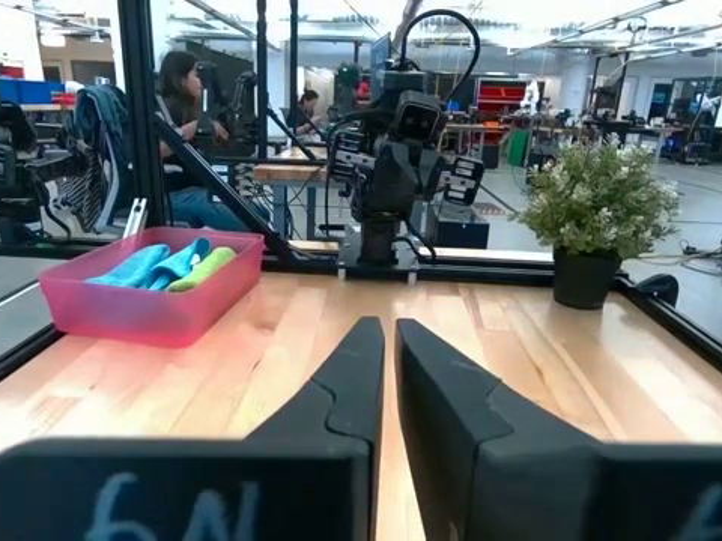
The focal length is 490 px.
distance camera the spot at (624, 122)
In m, please.
Around 5.09 metres.
Distance of the spot at (229, 137) from the lens? In m, please.
Roughly 2.37 metres from the viewpoint.
Looking at this photo, what's the depth of the spot at (191, 151)? In m, please.
That's 0.75 metres.
For my depth test, please say which of the spot at (620, 105) and the spot at (124, 329) is the farther object.
the spot at (620, 105)
how far is the spot at (229, 137) from the spot at (124, 329) in real life
In m, please.
approx 2.01 metres
Give me the depth of the spot at (137, 197). In m, please.
About 0.76 metres.
